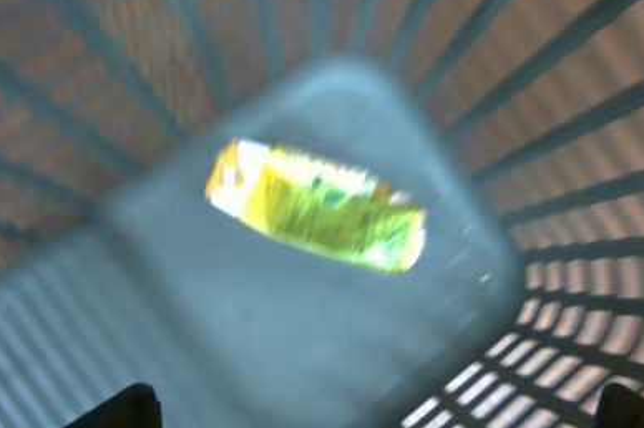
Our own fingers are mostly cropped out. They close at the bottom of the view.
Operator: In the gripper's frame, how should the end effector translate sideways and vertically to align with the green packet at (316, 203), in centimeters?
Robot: left 3.6 cm, down 8.1 cm
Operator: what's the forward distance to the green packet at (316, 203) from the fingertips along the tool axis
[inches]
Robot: 10.8 in
